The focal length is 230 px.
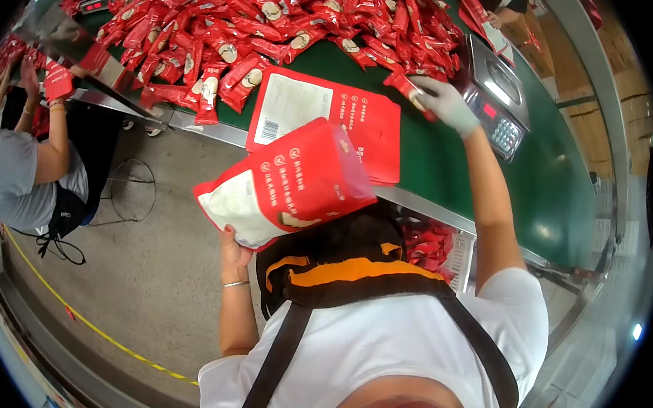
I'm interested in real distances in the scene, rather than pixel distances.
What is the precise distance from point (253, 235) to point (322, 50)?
0.527m

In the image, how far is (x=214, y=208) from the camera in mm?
358

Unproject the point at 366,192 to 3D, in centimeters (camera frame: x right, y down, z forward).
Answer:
(5.8, -1.6, 33.1)

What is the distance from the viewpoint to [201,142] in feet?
3.124

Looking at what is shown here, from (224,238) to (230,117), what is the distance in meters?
0.257

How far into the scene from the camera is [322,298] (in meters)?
0.254

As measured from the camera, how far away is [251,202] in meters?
0.318

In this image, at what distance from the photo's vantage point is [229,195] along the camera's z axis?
337 mm

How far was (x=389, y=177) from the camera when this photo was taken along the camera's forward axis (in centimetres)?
49.7

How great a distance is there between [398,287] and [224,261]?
1.070 ft

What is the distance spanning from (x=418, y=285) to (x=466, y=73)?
612 millimetres

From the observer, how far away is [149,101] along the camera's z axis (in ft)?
1.234

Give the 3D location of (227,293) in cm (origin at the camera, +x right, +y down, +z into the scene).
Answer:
(-19.7, 18.3, 40.7)

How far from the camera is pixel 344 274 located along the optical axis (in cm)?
29.1

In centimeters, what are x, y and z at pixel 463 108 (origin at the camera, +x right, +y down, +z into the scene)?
(25.8, -17.5, 34.4)

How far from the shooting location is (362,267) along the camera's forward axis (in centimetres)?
29.9

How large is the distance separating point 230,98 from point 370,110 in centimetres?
31.3

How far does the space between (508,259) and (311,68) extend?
652mm
